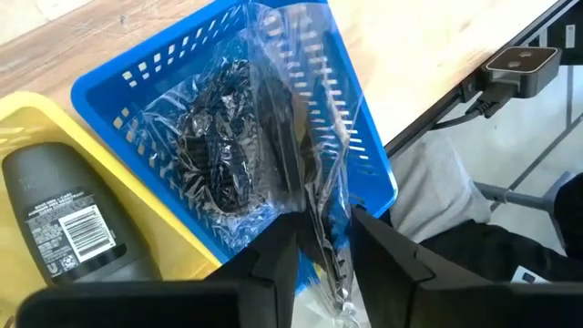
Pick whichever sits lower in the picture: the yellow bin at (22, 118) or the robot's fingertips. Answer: the robot's fingertips
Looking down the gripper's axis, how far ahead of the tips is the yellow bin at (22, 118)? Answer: 0.006 meters
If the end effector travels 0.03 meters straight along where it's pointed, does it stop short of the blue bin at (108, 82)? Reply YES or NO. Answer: NO
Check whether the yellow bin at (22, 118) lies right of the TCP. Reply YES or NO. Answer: NO
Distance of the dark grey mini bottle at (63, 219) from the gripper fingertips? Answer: 0.111 meters
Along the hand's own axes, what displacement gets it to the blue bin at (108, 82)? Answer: 0.078 meters to the left, 0.048 meters up, 0.014 meters forward
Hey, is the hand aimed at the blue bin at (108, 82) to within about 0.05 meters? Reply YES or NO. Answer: NO
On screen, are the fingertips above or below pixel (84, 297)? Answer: above
